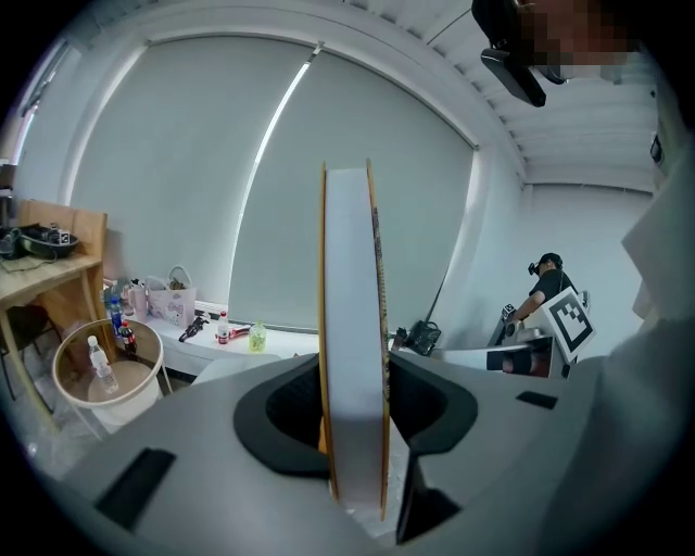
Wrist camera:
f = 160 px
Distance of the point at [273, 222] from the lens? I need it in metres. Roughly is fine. 0.91 metres
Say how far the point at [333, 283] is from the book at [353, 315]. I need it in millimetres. 22 millimetres
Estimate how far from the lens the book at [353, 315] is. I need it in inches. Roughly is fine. 4 inches
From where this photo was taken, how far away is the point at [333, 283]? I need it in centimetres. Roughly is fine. 10 centimetres
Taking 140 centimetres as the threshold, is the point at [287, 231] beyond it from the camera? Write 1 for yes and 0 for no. 0
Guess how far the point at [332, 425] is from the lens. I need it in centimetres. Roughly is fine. 8 centimetres
